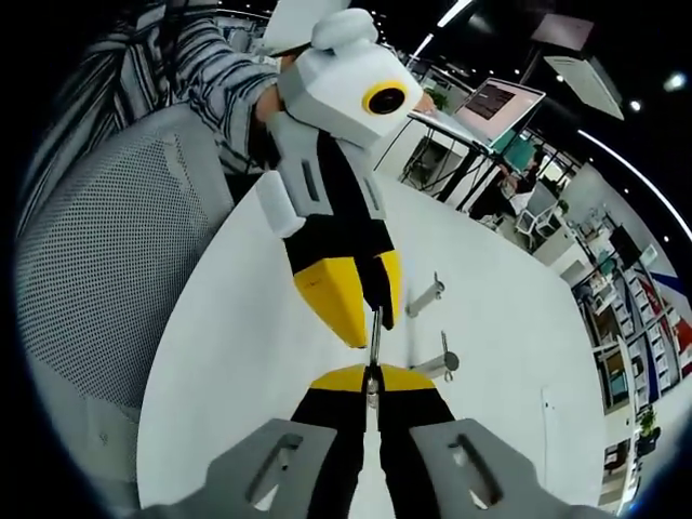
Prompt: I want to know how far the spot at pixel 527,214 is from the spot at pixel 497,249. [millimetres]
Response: 2059

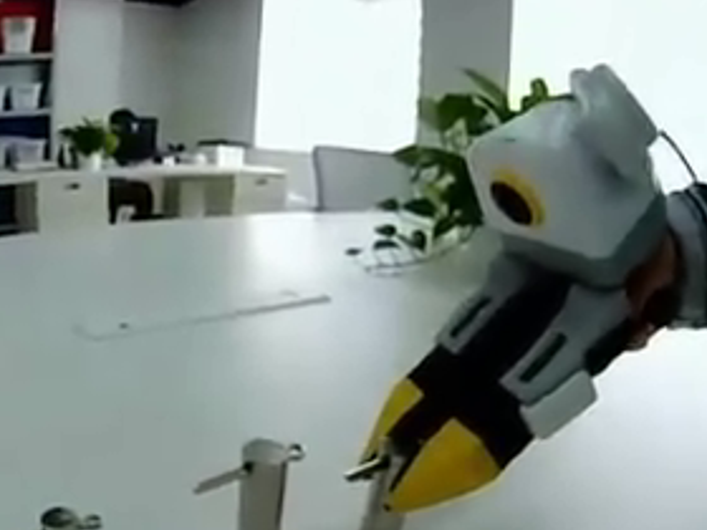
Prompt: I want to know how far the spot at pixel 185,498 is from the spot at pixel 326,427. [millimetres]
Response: 123

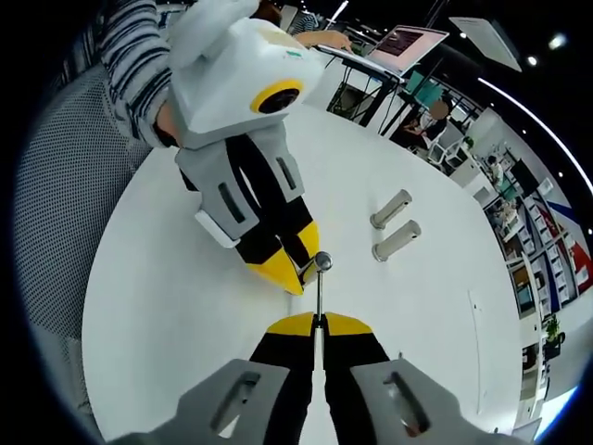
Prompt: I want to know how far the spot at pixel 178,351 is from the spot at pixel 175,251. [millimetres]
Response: 88

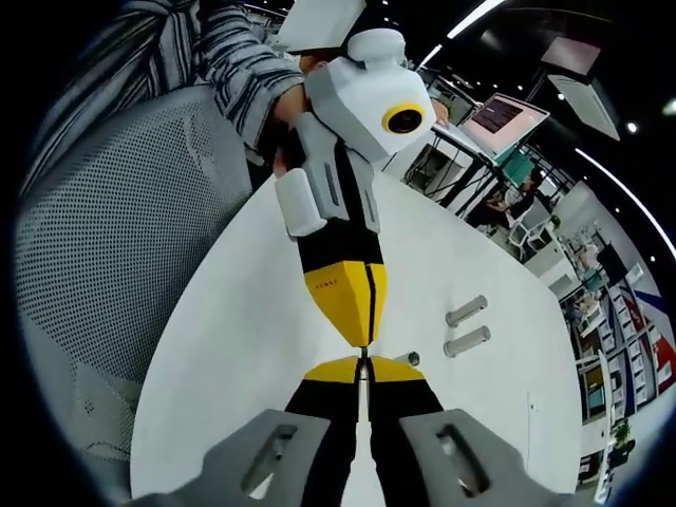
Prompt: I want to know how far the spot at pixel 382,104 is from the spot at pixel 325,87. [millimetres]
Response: 34

